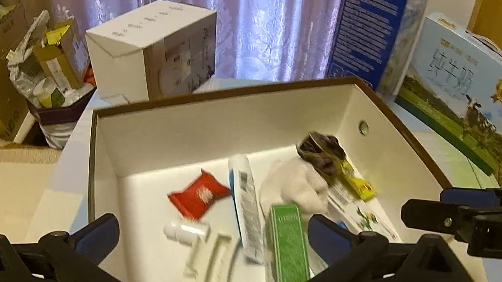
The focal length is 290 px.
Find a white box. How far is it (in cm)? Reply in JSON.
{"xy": [153, 51], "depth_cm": 37.0}
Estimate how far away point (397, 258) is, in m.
0.075
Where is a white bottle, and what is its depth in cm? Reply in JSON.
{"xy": [242, 181], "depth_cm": 33.5}
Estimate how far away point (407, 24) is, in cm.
33.4
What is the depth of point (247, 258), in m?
0.298
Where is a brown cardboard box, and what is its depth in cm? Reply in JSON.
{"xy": [63, 62], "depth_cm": 79.2}
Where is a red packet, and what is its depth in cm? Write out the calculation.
Position in the image: (192, 202)
Endpoints: (178, 210), (216, 180)
Size in the image = √((216 − 178)² + (210 − 180)²) = 48 px
True size ≈ 5.7 cm
Depth = focal length × true size / size in the image = 290 × 5.7 / 48 = 34.4 cm
